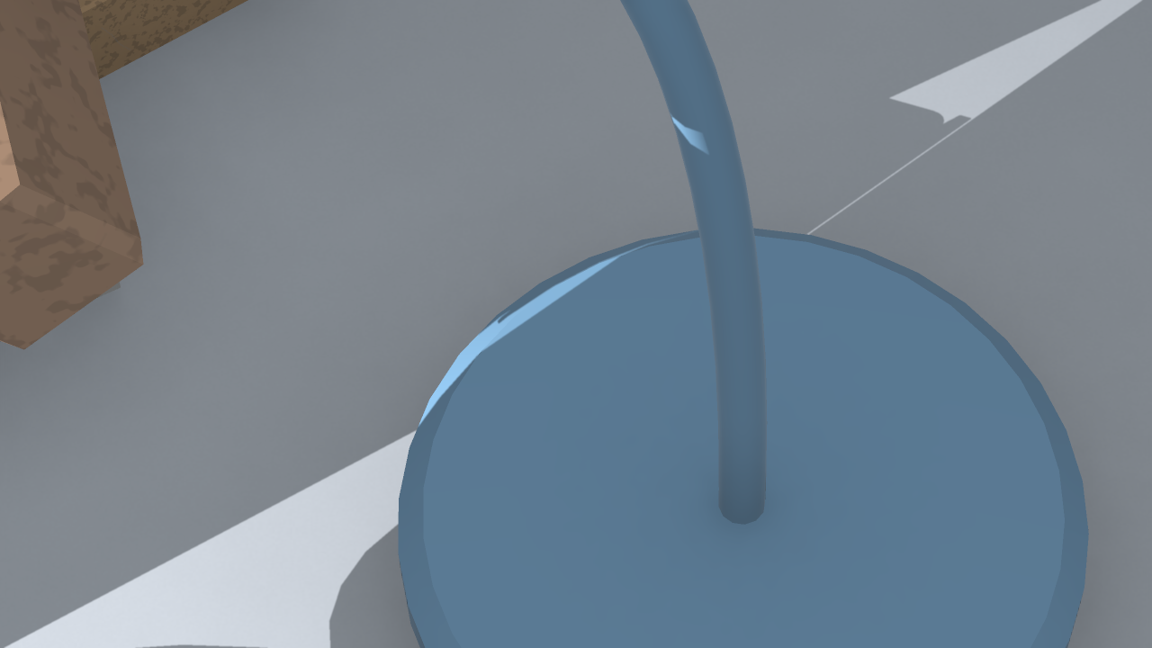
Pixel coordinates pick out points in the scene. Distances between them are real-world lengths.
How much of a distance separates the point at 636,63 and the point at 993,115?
7.5cm

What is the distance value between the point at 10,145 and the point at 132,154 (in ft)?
0.926

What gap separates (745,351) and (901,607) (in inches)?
2.81

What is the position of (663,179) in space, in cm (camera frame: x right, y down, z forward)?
(1.8, -3.0, 65.8)

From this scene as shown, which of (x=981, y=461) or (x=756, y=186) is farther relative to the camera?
(x=756, y=186)

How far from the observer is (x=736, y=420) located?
1.844 ft

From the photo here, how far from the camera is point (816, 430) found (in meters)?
0.605

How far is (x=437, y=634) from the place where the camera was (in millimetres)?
587

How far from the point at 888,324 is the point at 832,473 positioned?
0.035m

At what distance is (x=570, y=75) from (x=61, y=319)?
0.282 metres

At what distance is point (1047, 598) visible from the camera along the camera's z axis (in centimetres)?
58.6

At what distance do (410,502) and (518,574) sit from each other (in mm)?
26

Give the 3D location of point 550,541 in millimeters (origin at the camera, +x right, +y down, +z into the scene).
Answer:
(-5, 40, 594)

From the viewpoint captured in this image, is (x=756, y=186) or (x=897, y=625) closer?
(x=897, y=625)

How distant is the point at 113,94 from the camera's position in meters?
0.671

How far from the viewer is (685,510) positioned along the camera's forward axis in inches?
23.50

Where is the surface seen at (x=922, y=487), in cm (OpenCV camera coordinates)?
(6.5, 3.0, 59.8)

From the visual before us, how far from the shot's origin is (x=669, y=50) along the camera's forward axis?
0.463 meters

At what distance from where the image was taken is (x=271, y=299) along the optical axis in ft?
2.113

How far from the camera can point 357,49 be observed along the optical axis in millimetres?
676
